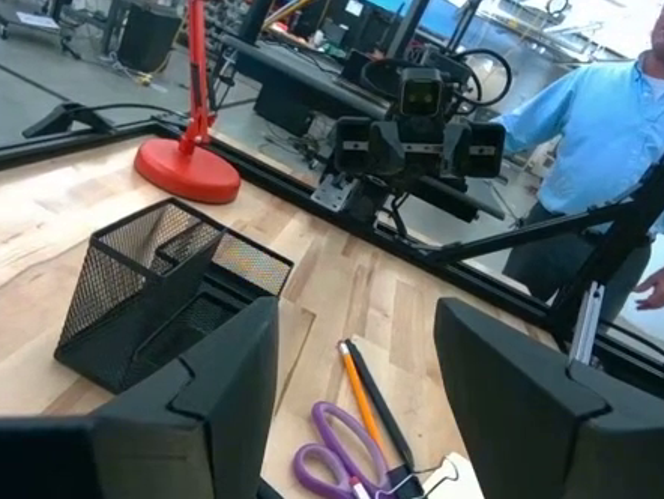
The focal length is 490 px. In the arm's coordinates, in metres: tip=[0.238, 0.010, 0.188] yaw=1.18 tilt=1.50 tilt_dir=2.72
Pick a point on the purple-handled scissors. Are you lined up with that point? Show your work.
Purple-handled scissors: pixel (329, 453)
Going straight down, the gripper lands: below the image
Gap right in the image ≈ 0.091 m
Gap up in the image ≈ 0.162 m
Image right, in the arm's axes = (cos(yaw), sin(yaw)) = (cos(1.18), sin(1.18)) = (0.381, 0.925)
Image up, in the arm's axes = (-sin(yaw), cos(yaw)) = (-0.925, 0.381)
Move = gap right * image right + gap up * image up = 0.091 * (0.381, 0.925) + 0.162 * (-0.925, 0.381) = (-0.115, 0.146) m
Goal = tip + move = (0.238, 0.010) + (-0.115, 0.146) = (0.123, 0.156) m
Distance to move = sqrt((-0.115)^2 + 0.146^2) = 0.186 m
Lined up (within 0.02 m)? 0.186 >= 0.02, so no
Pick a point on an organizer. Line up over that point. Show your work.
Organizer: pixel (176, 272)
Going straight down, the gripper lands: below the image
Gap right in the image ≈ -0.059 m
Gap up in the image ≈ 0.224 m
Image right, in the arm's axes = (cos(yaw), sin(yaw)) = (cos(1.18), sin(1.18)) = (0.381, 0.925)
Image up, in the arm's axes = (-sin(yaw), cos(yaw)) = (-0.925, 0.381)
Move = gap right * image right + gap up * image up = -0.059 * (0.381, 0.925) + 0.224 * (-0.925, 0.381) = (-0.230, 0.031) m
Goal = tip + move = (0.238, 0.010) + (-0.230, 0.031) = (0.008, 0.041) m
Distance to move = sqrt((-0.230)^2 + 0.031^2) = 0.232 m
Lined up before moving (within 0.02 m)? 0.232 >= 0.02, so no
